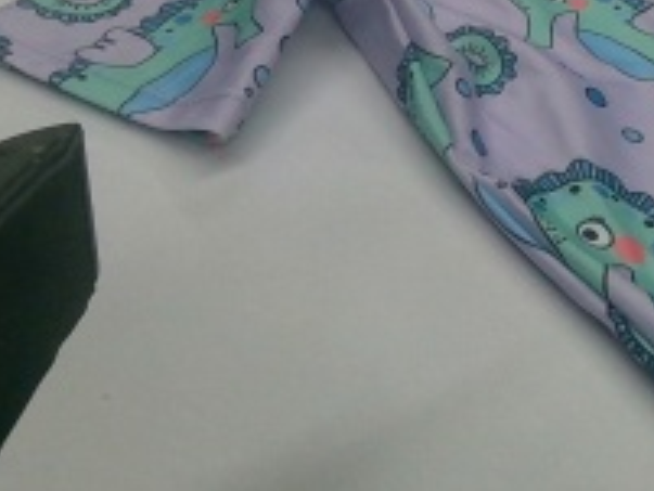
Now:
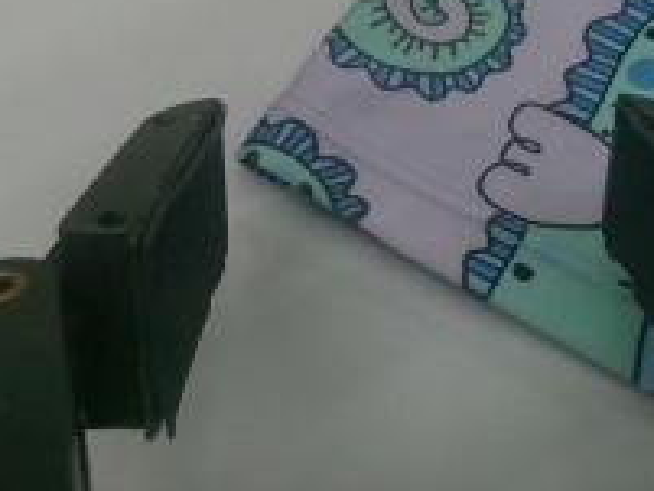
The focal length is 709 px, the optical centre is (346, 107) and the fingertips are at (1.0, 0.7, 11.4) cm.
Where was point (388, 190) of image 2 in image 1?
[25, 50]
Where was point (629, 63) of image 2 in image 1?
[177, 17]
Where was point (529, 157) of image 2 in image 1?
[108, 45]
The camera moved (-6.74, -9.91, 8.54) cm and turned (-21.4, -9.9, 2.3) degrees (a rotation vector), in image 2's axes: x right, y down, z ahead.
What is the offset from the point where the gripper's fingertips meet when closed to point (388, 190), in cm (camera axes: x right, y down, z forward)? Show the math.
Match in image 1: (25, 50)
Lens distortion: small
With the camera's turn undone = (25, 50) rotated by (21.4, 9.9, -2.3) degrees = (133, -214)
Disparity in y = -214 - 190 = -404 px
Pixels from centre = -214 - 107 = -321 px
Depth = (focal length × move down - pixels from centre × move ahead) / disparity = (709 × (-9.91) - (-321) × 8.54) / (-404) = (-7026.19 - (-2741.34)) / (-404) = -4284.85 / (-404) = 10.6 cm
Right of the camera = (x - centre x) × depth / focal length = (388 - 346) × 10.6 / 709 = 0.6 cm
Down from the camera = (y - centre y) × depth / focal length = (190 - 107) × 10.6 / 709 = 1.2 cm
From the fingertips = (right, down, depth) - fingertips = (0.6, 1.2, 10.6) - (1.0, 0.7, 11.4) = (-0.4, 0.5, -0.8) cm
Is that point where the fingertips would close? yes
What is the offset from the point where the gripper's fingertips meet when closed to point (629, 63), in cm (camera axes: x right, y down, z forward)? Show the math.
Match in image 1: (177, 17)
Lens distortion: small
With the camera's turn undone = (177, 17) rotated by (21.4, 9.9, -2.3) degrees = (281, -268)
Disparity in x = 281 - 629 = -348 px
Pixels from centre = 281 - 346 = -65 px
Depth = (focal length × move right - pixels from centre × move ahead) / disparity = (709 × (-6.74) - (-65) × 8.54) / (-348) = (-4778.66 - (-555.1)) / (-348) = -4223.56 / (-348) = 12.1 cm
Right of the camera = (x - centre x) × depth / focal length = (629 - 346) × 12.1 / 709 = 4.8 cm
Down from the camera = (y - centre y) × depth / focal length = (63 - 107) × 12.1 / 709 = -0.8 cm
From the fingertips = (right, down, depth) - fingertips = (4.8, -0.8, 12.1) - (1.0, 0.7, 11.4) = (3.8, -1.5, 0.7) cm
Is that point where the fingertips would close? maybe
